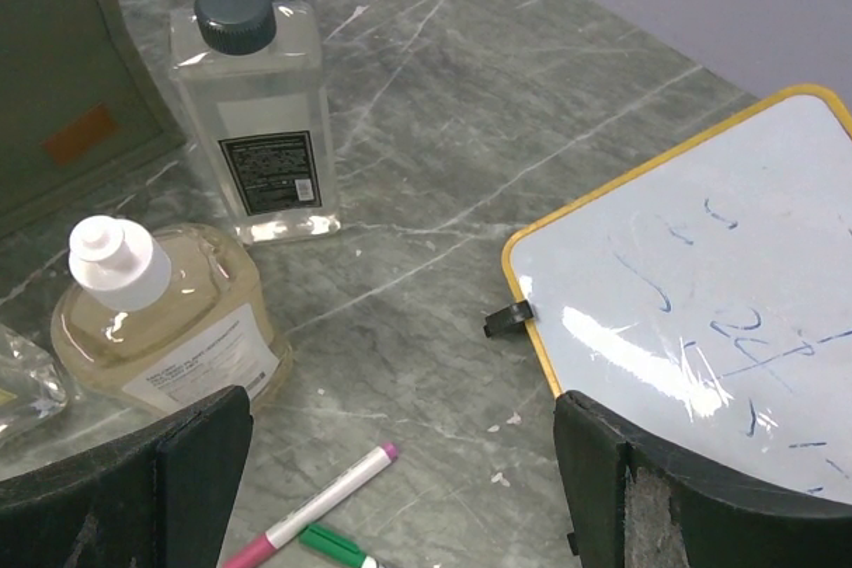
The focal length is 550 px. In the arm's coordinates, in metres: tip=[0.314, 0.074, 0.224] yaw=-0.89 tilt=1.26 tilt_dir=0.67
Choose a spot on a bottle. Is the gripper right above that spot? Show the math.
Bottle: pixel (246, 55)
Where the gripper would land: (395, 484)
Offset right in the image ≈ -0.079 m
Offset up in the image ≈ 0.177 m
Image right, in the arm's axes = (cos(yaw), sin(yaw)) = (cos(-0.89), sin(-0.89)) = (0.629, -0.777)
Image up, in the arm's axes = (-sin(yaw), cos(yaw)) = (0.777, 0.629)
Move = offset right × image right + offset up × image up = -0.079 × (0.629, -0.777) + 0.177 × (0.777, 0.629) = (0.088, 0.173) m
Target = tip + move = (0.314, 0.074) + (0.088, 0.173) = (0.402, 0.247) m
Length of the move = √(0.088² + 0.173²) = 0.194 m
Lined up (within 0.02 m)? 0.194 ≥ 0.02, so no
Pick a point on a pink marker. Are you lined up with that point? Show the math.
Pink marker: pixel (382, 455)
Where the gripper would land: (395, 484)
Offset right in the image ≈ -0.010 m
Offset up in the image ≈ 0.017 m
Image right, in the arm's axes = (cos(yaw), sin(yaw)) = (cos(-0.89), sin(-0.89)) = (0.629, -0.777)
Image up, in the arm's axes = (-sin(yaw), cos(yaw)) = (0.777, 0.629)
Move = offset right × image right + offset up × image up = -0.010 × (0.629, -0.777) + 0.017 × (0.777, 0.629) = (0.007, 0.018) m
Target = tip + move = (0.314, 0.074) + (0.007, 0.018) = (0.321, 0.092) m
Length of the move = √(0.007² + 0.018²) = 0.019 m
Lined up (within 0.02 m)? 0.019 < 0.02, so yes
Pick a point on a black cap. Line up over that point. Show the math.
Black cap: pixel (236, 27)
Where the gripper would land: (395, 484)
Offset right in the image ≈ -0.081 m
Offset up in the image ≈ 0.179 m
Image right, in the arm's axes = (cos(yaw), sin(yaw)) = (cos(-0.89), sin(-0.89)) = (0.629, -0.777)
Image up, in the arm's axes = (-sin(yaw), cos(yaw)) = (0.777, 0.629)
Move = offset right × image right + offset up × image up = -0.081 × (0.629, -0.777) + 0.179 × (0.777, 0.629) = (0.088, 0.176) m
Target = tip + move = (0.314, 0.074) + (0.088, 0.176) = (0.402, 0.250) m
Length of the move = √(0.088² + 0.176²) = 0.197 m
Already lined up (within 0.02 m)? 0.197 ≥ 0.02, so no
